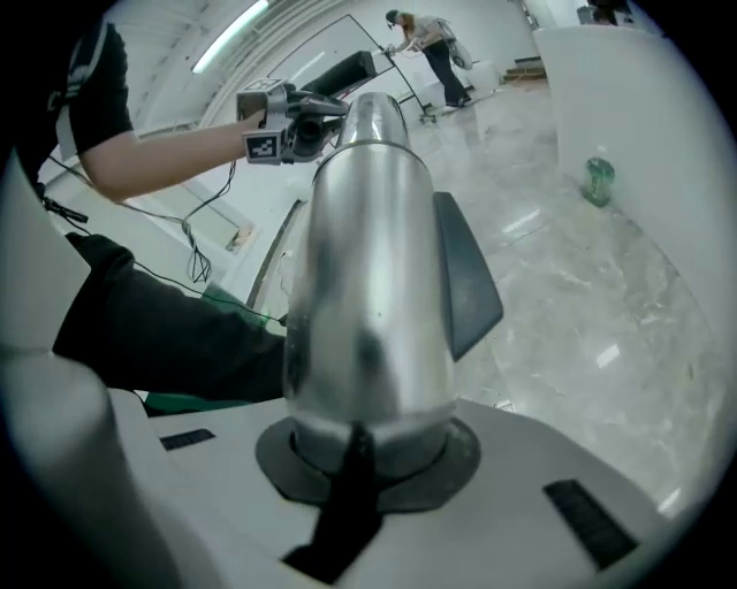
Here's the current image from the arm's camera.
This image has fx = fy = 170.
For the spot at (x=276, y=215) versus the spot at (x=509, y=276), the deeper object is the spot at (x=276, y=215).
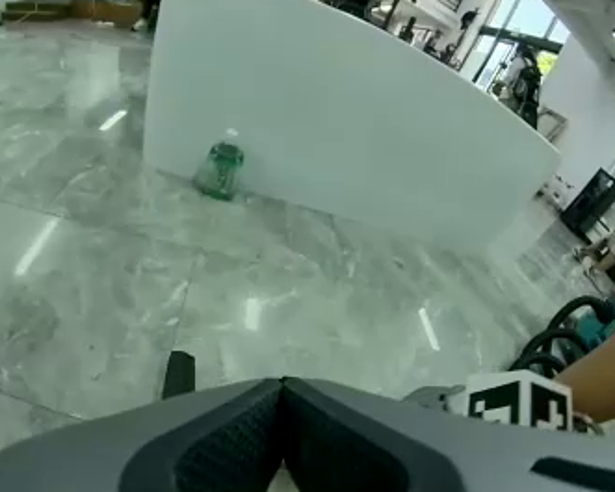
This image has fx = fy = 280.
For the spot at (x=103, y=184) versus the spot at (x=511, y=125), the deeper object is the spot at (x=511, y=125).
